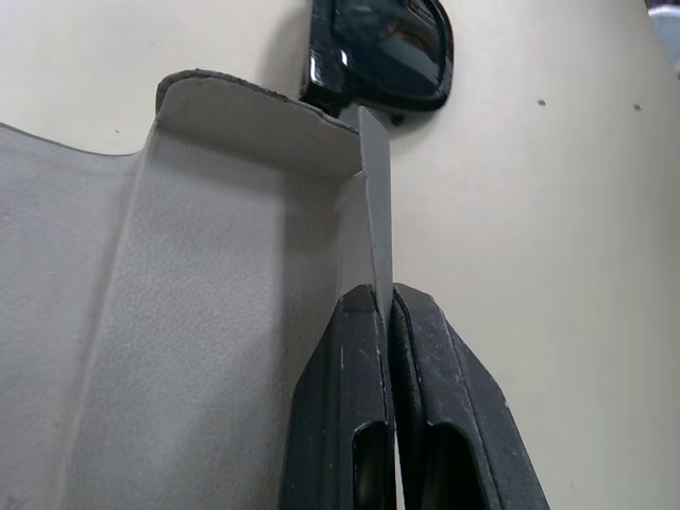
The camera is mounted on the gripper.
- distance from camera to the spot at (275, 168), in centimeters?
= 12.6
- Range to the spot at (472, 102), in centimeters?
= 15.2
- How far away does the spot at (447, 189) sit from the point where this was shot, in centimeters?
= 13.6
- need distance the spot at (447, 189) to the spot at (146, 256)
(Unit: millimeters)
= 92
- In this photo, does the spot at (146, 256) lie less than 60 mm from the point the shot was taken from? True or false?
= false
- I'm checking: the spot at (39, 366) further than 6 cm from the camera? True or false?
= true
